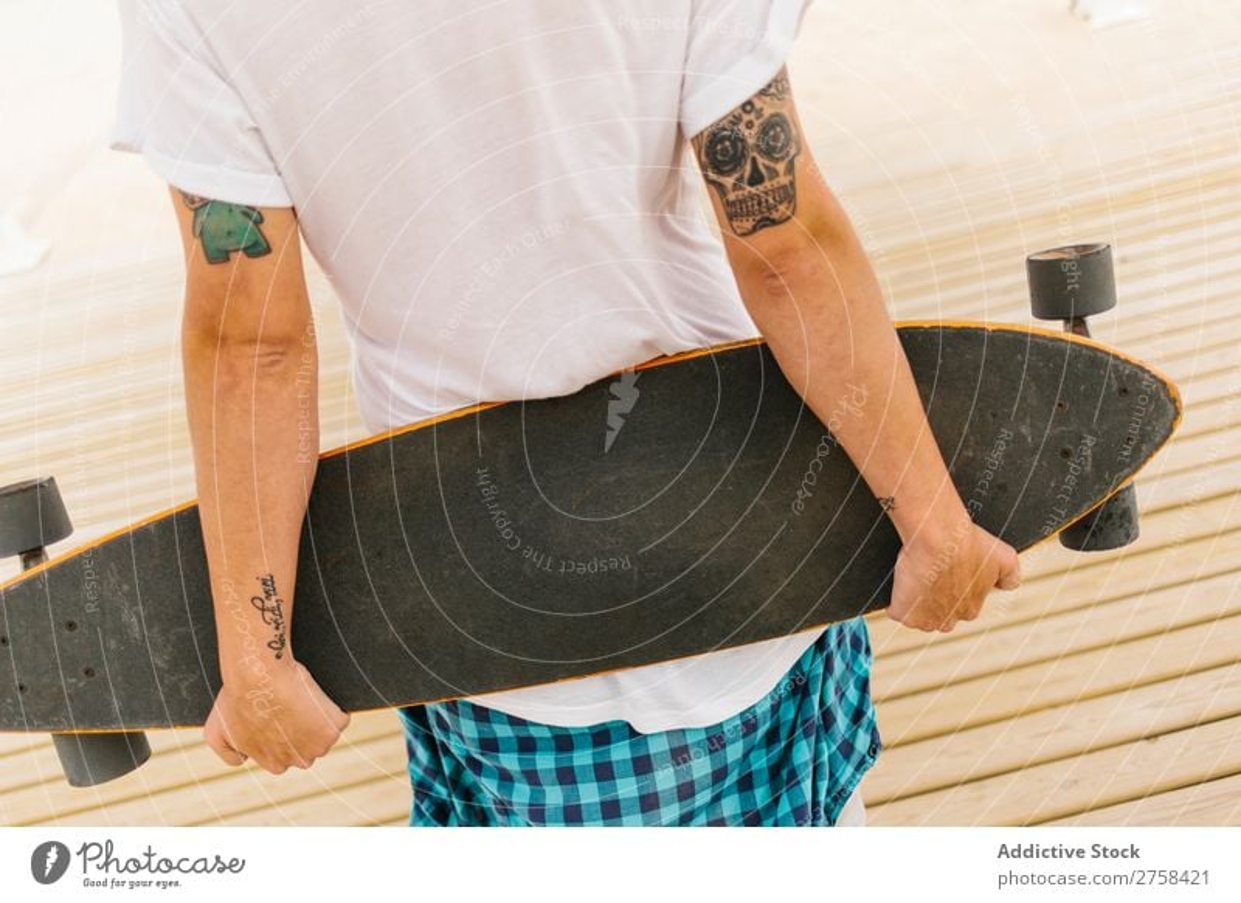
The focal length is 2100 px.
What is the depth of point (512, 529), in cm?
152.9
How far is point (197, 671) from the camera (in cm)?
160.0
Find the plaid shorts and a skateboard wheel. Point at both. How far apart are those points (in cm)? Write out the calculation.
Plaid shorts: pixel (656, 767), depth ≈ 144.6 cm
Skateboard wheel: pixel (100, 756), depth ≈ 170.5 cm
Difference in the image plane ≈ 44.8 cm
Depth difference = 170.5 - 144.6 = 25.9 cm
Straight-line distance = sqrt(difference in the image plane^2 + depth difference^2) = sqrt(44.8^2 + 25.9^2) = 51.7 cm
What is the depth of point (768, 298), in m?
1.331
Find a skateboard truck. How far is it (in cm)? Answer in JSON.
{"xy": [1072, 303], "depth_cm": 165.7}
